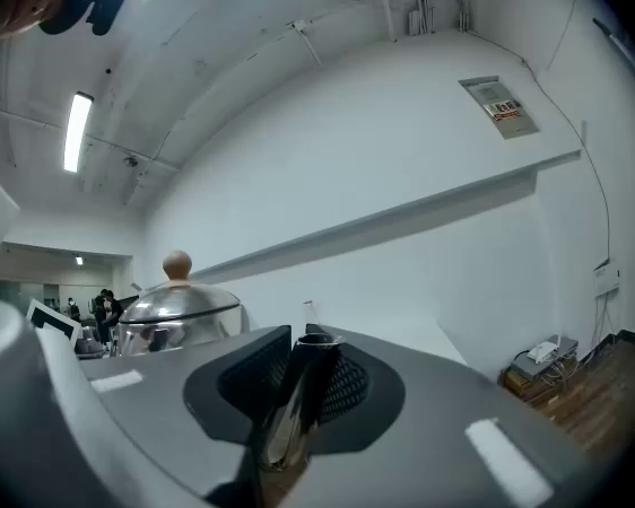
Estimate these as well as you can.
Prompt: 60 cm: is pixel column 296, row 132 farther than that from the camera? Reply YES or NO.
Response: YES

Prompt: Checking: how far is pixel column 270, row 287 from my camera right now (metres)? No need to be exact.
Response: 1.30 m.

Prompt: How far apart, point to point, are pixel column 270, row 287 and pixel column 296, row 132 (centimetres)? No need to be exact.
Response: Roughly 121 cm.

